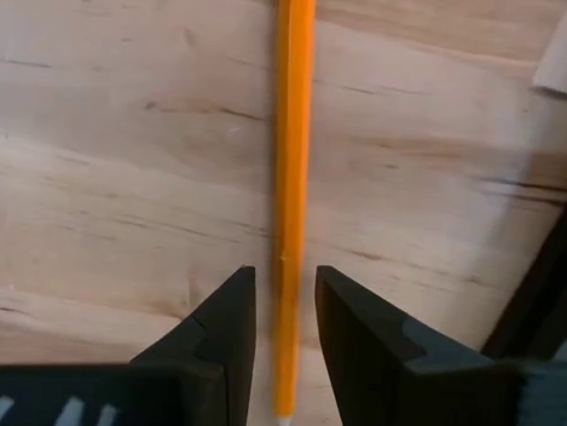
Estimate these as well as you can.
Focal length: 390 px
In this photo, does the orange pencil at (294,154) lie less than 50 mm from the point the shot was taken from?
No
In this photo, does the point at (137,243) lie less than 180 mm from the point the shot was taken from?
Yes
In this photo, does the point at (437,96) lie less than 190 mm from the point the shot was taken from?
Yes
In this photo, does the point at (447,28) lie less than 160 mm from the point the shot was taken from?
Yes
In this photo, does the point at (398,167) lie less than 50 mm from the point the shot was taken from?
No
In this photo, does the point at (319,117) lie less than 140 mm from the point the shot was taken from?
Yes
